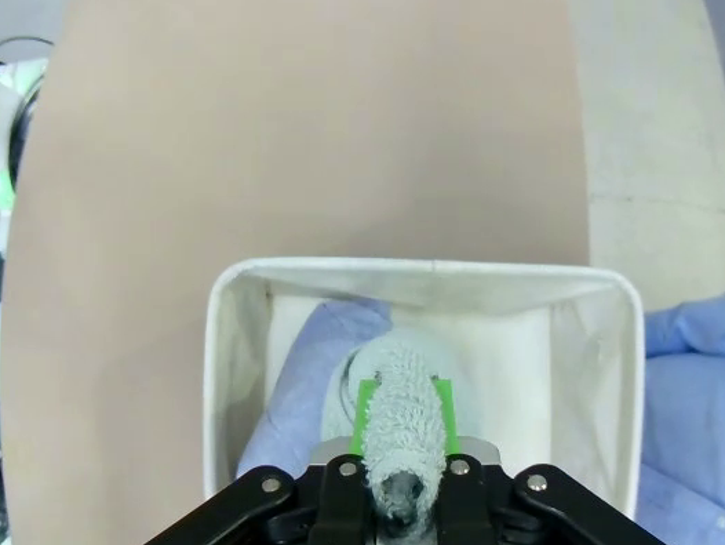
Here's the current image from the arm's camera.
**What depth does the camera see point x=421, y=124 at? No need to be exact.**
Maybe 46 cm.

**Which one is farther, camera-wise: point x=552, y=233 or point x=576, y=520?**
Point x=552, y=233 is more distant.

**Which object lies further away from the lens, point x=215, y=221 or point x=233, y=287?**
The farther one is point x=215, y=221.

**Estimate the camera's range to point x=470, y=213. No need to be exact.**
Close to 44 cm.

**Distance from camera to point x=524, y=15: does it exceed 100 cm?**
No

